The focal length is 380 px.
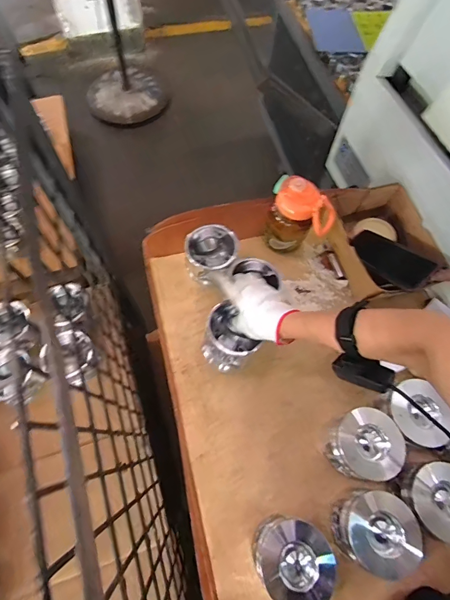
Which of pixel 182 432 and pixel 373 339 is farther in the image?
pixel 182 432

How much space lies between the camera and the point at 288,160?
1457 mm

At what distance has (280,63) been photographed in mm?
1359

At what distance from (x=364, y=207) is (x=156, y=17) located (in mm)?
2144

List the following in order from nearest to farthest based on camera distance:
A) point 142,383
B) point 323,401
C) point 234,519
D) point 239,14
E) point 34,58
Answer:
point 234,519
point 323,401
point 239,14
point 142,383
point 34,58

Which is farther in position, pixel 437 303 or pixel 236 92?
pixel 236 92

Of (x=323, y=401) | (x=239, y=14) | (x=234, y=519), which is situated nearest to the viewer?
(x=234, y=519)

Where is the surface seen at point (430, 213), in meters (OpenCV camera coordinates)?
(0.373, -0.161, 0.690)

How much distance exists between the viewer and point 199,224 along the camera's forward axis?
30.99 inches

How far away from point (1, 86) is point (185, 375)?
6.121 feet

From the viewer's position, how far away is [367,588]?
1.927ft

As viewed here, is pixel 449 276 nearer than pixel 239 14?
Yes

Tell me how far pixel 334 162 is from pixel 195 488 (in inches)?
31.80

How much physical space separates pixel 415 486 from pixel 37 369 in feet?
2.234

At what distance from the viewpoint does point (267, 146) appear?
78.36 inches

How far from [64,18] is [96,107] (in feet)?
1.738

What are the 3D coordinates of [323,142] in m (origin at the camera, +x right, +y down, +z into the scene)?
(0.259, -0.417, 0.964)

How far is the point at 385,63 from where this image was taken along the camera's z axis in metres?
0.717

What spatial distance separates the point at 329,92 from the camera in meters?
1.025

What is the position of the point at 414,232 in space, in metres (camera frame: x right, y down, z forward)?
(0.371, -0.136, 0.747)

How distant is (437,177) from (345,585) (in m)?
0.641

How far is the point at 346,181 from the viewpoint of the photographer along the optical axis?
3.089 ft

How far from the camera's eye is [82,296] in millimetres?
808
